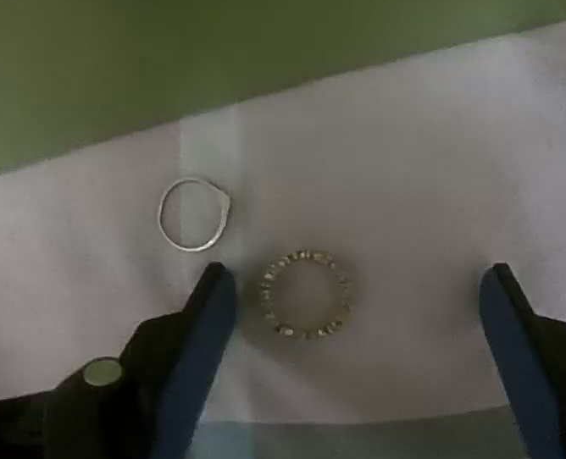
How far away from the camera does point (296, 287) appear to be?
4.86 inches

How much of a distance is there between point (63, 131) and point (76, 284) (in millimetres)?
39

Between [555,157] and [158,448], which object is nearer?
[158,448]

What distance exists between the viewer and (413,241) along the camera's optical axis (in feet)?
0.40

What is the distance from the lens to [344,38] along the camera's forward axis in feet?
0.35

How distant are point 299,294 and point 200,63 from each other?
0.188ft

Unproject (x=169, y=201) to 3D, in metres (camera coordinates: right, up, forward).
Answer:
(-0.028, 0.006, 0.128)

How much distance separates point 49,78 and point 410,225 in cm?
8.7

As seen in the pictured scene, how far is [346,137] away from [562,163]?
58 millimetres

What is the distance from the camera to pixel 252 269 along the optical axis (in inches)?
4.92

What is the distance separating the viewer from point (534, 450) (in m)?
0.07

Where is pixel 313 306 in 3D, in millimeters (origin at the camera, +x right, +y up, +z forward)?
(7, -18, 123)

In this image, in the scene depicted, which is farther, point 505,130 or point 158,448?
point 505,130

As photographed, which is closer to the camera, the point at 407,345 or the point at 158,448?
the point at 158,448

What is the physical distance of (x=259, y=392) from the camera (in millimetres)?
121

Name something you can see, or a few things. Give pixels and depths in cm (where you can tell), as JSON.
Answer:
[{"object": "bedspread", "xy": [399, 111], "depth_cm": 12.6}, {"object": "studded ring", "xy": [302, 295]}]

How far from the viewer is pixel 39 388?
0.12 meters

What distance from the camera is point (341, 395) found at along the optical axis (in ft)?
0.39
